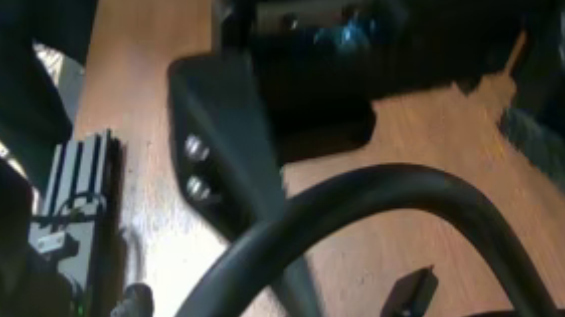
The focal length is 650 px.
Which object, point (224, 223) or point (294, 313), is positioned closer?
point (294, 313)

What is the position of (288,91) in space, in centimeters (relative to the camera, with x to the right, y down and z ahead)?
(0.1, -2.3, 21.9)

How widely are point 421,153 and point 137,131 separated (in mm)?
276

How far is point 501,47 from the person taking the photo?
0.231 metres

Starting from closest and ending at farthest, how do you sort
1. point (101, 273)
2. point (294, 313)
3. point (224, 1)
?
point (294, 313)
point (224, 1)
point (101, 273)

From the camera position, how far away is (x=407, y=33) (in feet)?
0.676

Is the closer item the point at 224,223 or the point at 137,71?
the point at 224,223

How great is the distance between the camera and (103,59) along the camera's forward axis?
737 mm

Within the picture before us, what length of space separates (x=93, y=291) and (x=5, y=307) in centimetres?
9.0

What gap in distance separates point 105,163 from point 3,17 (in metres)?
0.463

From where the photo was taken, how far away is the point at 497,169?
0.463 metres

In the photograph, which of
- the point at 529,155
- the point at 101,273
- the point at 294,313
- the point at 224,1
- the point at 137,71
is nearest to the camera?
the point at 294,313

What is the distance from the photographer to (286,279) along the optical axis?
0.549ft

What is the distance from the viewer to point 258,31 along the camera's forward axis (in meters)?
0.201

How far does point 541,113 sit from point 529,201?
22.6cm

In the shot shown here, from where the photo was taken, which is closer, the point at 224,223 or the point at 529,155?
the point at 224,223

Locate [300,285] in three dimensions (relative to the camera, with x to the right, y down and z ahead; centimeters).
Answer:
(0.4, 3.1, 16.7)

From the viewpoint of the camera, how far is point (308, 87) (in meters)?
0.221

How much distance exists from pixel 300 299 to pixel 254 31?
82 mm

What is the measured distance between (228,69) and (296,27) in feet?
0.121

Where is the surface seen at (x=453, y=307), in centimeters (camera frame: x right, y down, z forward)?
(9.7, 8.6, 41.4)

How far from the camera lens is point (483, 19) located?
0.693 ft

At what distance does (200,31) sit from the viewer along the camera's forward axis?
699 millimetres
